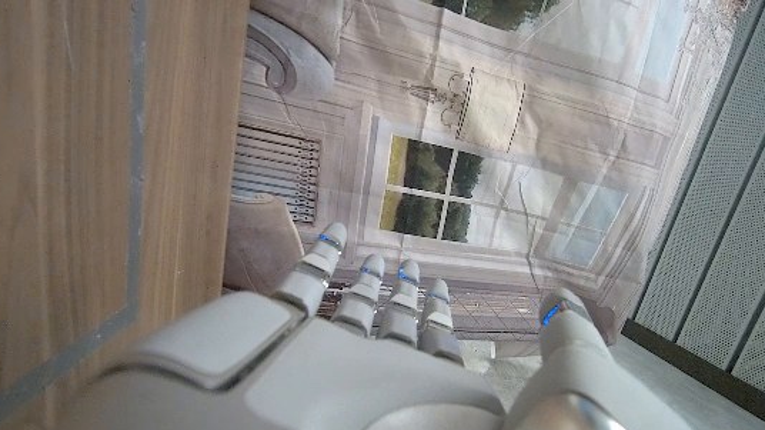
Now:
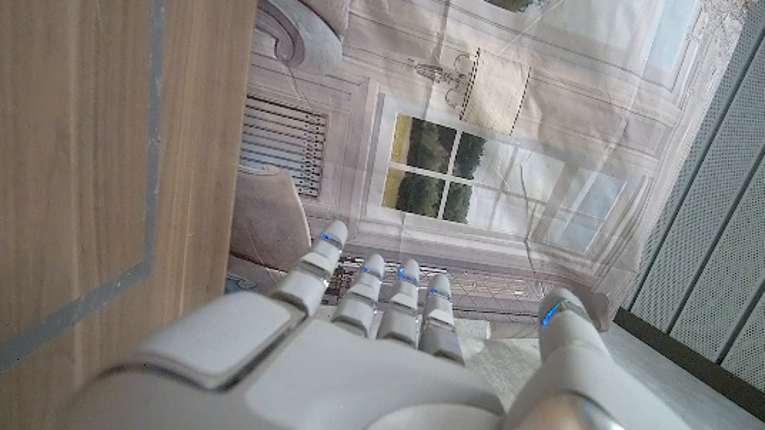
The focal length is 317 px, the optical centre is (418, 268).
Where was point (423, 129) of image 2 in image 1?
[419, 149]
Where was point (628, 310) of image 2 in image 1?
[633, 320]
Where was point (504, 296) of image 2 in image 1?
[508, 314]
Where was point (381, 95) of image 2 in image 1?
[375, 117]
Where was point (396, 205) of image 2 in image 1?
[394, 227]
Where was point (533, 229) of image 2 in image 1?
[534, 245]
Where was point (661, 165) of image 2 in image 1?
[661, 175]
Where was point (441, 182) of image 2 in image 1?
[439, 202]
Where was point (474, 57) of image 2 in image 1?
[469, 77]
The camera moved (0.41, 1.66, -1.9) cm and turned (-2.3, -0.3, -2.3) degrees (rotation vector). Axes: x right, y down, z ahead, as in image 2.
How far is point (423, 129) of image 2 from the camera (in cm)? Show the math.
Same point in image 1: (419, 149)
Lens distortion: small, but non-square pixels can throw off triangulation
Depth ≈ 59.6 cm
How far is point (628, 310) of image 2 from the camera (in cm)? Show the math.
Same point in image 1: (633, 320)
Lens distortion: small
Without the rotation = (633, 320) rotated by (2.3, 0.3, 2.3) degrees = (632, 316)
Disparity in y = 316 − 310 = 6 px, too small to triangulate
Depth ≈ 147.2 cm
